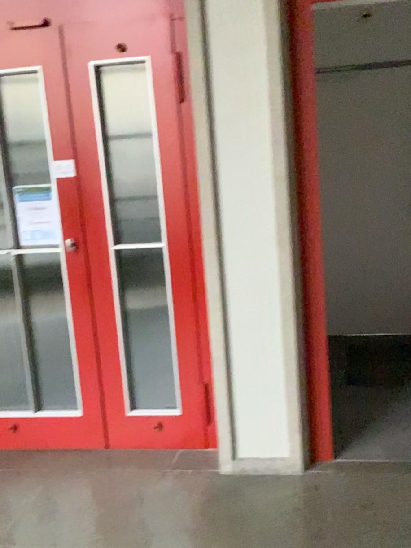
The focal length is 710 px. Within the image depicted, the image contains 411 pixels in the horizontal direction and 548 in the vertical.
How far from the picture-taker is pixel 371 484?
3.13 metres

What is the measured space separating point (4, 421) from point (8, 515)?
777 millimetres

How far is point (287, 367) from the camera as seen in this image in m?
3.29

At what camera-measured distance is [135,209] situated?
352 centimetres

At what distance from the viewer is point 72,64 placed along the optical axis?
343cm

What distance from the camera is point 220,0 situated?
302 cm

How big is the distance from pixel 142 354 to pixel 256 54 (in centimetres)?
161

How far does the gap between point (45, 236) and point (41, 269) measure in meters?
0.18

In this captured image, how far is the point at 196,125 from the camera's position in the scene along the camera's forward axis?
124 inches

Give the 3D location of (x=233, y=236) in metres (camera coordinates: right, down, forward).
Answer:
(0.12, -0.17, 3.17)

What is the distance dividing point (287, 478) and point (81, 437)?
113cm

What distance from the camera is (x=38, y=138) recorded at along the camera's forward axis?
351cm

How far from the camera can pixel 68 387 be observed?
12.3 ft

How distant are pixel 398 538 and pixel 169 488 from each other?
1.07 meters

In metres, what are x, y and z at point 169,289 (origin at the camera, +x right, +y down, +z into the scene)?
(-0.17, 0.08, 3.48)

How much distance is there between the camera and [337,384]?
4.46 m

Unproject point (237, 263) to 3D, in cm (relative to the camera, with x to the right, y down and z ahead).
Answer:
(14, -5, 319)
